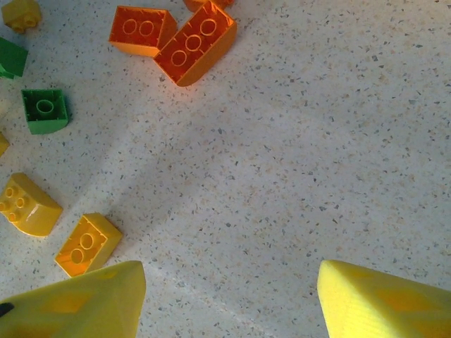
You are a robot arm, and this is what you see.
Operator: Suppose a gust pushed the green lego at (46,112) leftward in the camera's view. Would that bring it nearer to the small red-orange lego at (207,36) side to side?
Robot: no
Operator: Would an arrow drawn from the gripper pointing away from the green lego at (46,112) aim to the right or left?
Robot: right
